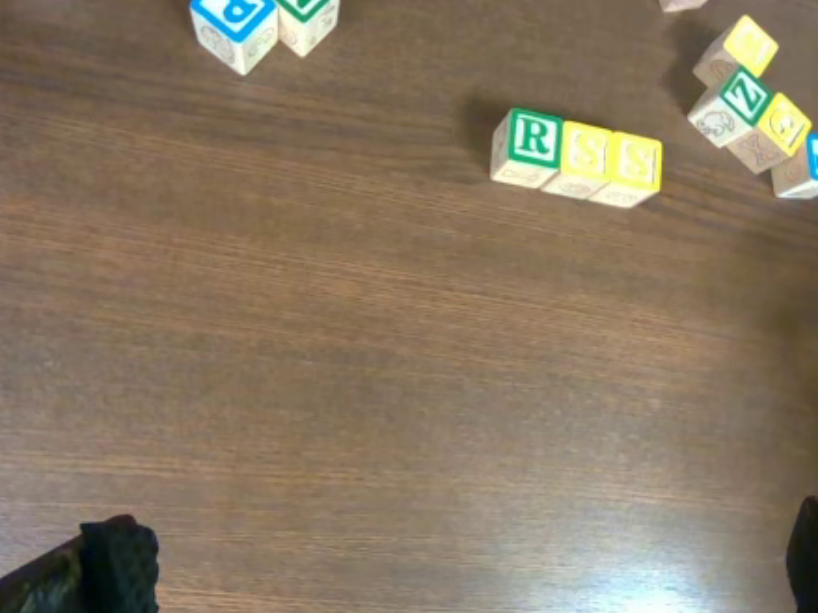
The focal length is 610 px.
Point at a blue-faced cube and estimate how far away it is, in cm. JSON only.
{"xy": [231, 41], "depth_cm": 29.0}
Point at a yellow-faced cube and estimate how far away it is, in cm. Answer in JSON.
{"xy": [632, 153], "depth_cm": 33.7}
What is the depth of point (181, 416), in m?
0.290
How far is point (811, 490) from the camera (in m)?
0.377
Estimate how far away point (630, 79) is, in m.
0.379
